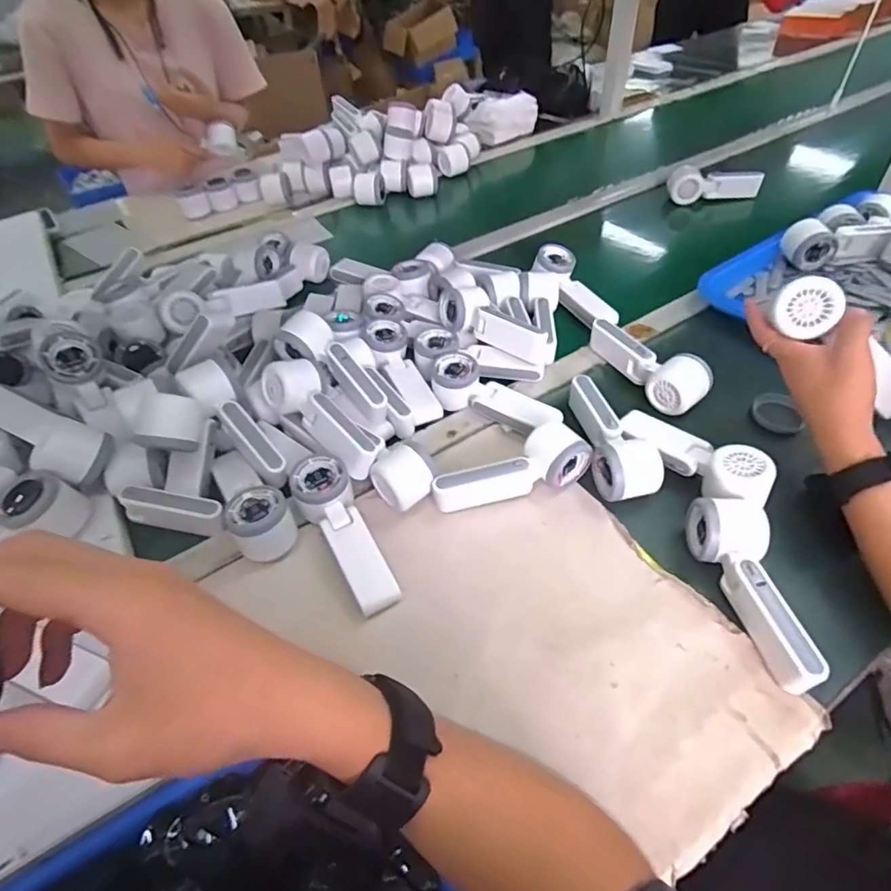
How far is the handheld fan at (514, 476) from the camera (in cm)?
56.2
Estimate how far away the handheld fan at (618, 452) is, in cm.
59.0
